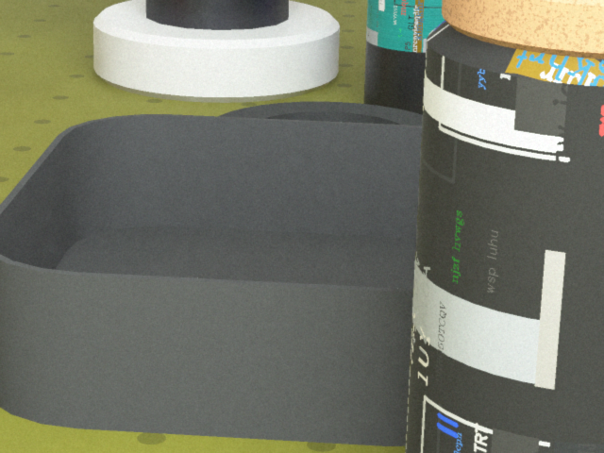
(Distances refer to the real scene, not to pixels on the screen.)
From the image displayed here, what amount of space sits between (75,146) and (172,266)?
0.205ft

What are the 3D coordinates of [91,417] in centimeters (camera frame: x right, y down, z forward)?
(-6.5, 5.9, 49.6)

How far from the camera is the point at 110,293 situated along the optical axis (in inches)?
18.98

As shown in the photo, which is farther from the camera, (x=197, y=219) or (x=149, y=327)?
(x=197, y=219)

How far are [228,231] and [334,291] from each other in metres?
0.198

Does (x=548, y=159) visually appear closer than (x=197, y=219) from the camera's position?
Yes

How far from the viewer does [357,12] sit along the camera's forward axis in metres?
1.142

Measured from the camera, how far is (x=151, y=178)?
0.668 meters

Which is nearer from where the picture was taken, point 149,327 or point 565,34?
point 565,34

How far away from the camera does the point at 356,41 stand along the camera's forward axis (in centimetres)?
104.8

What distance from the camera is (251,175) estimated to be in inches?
26.19

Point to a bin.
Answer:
[209,327]

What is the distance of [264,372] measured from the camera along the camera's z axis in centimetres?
48.7

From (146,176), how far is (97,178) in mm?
22

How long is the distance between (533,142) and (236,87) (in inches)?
20.10

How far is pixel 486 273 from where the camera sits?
399 millimetres

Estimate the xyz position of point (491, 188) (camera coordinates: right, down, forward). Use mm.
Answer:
(46, -9, 393)

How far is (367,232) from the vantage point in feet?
2.196
